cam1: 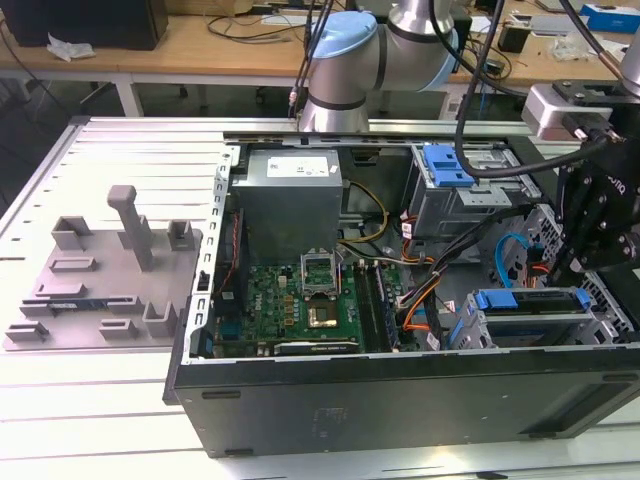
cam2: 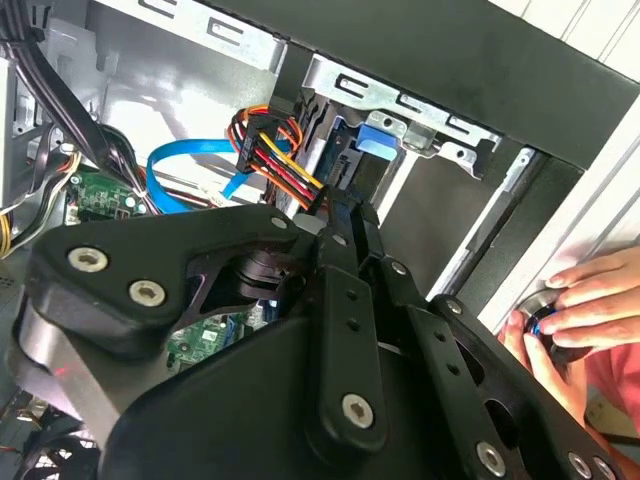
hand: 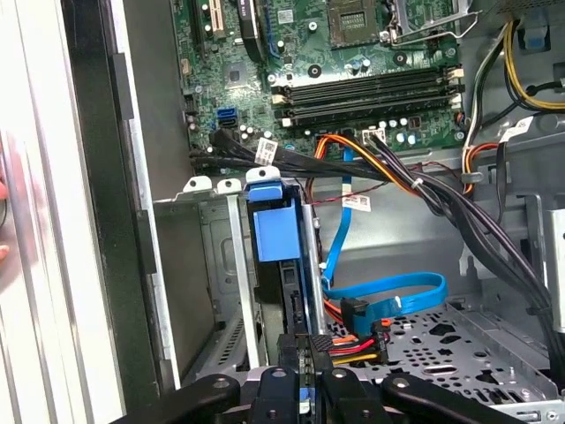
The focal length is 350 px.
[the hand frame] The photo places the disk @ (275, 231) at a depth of 179 mm.
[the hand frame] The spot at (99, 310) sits 357 mm from the camera.
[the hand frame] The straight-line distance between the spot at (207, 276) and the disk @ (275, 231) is 176 mm.
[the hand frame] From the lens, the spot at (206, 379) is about 109 mm away.
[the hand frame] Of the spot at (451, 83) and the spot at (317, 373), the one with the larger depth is the spot at (451, 83).
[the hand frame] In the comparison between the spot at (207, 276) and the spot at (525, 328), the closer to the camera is the spot at (525, 328).
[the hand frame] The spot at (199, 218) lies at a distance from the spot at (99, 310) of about 146 mm.
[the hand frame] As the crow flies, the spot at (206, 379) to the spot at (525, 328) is 255 mm.
